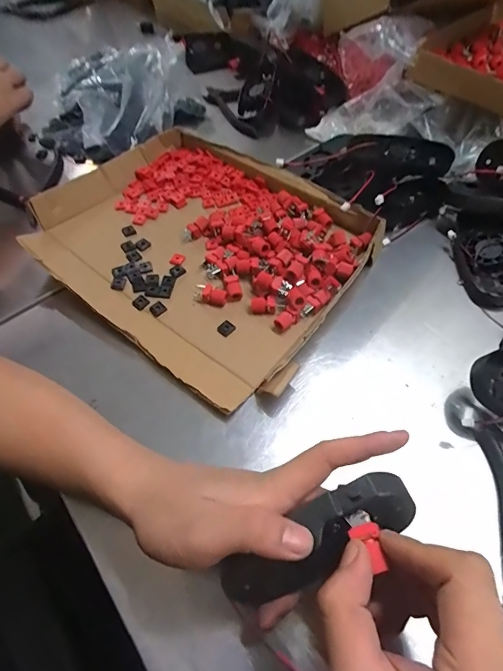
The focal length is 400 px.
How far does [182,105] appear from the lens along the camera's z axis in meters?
0.58

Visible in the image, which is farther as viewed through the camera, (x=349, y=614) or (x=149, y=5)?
(x=149, y=5)

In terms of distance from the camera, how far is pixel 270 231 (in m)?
0.42

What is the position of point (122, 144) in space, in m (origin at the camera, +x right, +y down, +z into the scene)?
(-0.176, -0.259, 0.541)

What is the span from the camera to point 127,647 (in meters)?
0.51

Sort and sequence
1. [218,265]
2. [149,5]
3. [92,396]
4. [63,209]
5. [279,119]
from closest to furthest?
[92,396], [218,265], [63,209], [279,119], [149,5]

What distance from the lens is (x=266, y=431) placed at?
0.33 meters

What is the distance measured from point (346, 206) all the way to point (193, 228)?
16.9 cm

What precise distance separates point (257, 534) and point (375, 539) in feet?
0.20

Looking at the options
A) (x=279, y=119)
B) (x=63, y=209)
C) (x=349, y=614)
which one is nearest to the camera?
(x=349, y=614)

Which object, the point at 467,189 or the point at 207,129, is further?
the point at 207,129

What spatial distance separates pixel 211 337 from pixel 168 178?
9.25 inches

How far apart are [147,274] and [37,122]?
1.587 feet

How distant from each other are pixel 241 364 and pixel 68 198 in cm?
27.7

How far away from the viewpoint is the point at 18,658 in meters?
0.47

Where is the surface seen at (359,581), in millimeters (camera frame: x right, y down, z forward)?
(49, 113, 183)

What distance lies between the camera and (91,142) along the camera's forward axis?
20.38 inches

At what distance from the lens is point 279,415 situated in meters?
0.34

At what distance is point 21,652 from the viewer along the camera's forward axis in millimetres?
470

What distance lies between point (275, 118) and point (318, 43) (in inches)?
8.27

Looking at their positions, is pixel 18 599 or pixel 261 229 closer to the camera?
pixel 261 229

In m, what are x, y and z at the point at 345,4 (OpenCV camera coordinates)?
(0.139, -0.488, 0.588)

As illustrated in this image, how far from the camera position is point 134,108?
1.819 ft
